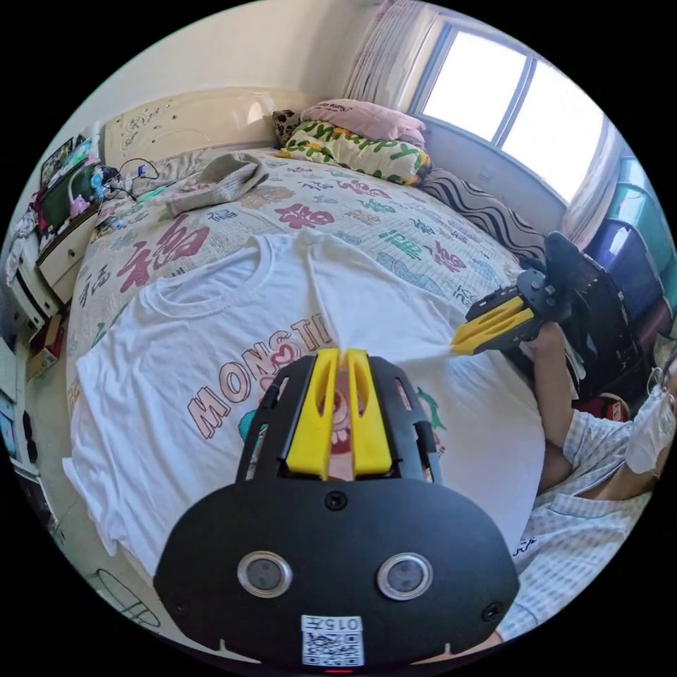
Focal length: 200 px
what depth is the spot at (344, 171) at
The camera is 85.2 cm from the spot at (344, 171).

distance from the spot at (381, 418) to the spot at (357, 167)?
141.4 cm

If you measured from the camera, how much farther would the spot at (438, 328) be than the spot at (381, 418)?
24.1 cm farther.

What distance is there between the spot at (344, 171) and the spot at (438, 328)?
Straight line: 109.4 cm.

